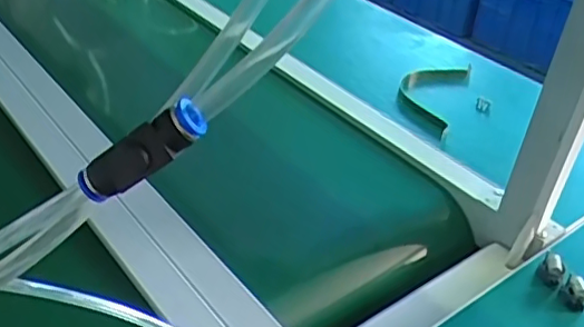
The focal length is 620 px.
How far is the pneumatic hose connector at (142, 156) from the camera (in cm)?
21.0
